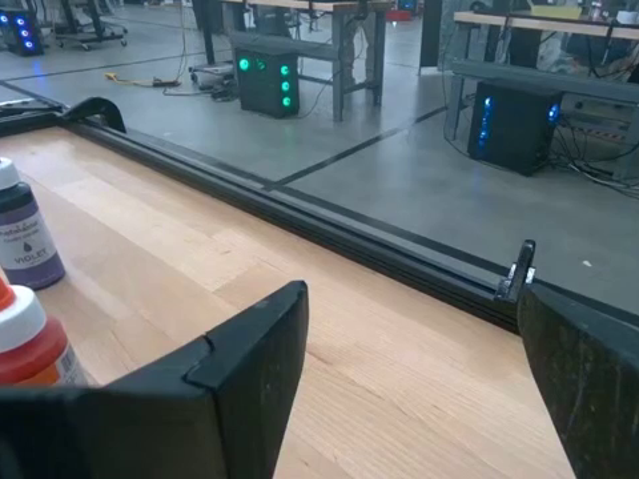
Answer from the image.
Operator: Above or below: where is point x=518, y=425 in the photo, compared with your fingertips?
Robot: Point x=518, y=425 appears below the fingertips in the photo.
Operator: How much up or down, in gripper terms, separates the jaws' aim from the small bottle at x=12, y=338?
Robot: Jog 4.2 centimetres down.
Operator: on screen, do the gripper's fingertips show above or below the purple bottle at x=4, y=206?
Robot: The gripper's fingertips appear below the purple bottle at x=4, y=206 in the frame.
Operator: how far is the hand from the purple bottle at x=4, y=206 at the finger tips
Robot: Close to 32.1 centimetres.
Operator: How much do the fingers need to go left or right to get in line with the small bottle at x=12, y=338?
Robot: Close to 15.5 centimetres left.
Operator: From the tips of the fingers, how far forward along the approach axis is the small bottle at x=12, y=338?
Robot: About 4.8 centimetres, forward only.
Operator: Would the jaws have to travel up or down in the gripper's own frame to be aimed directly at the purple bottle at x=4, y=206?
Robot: Go down.
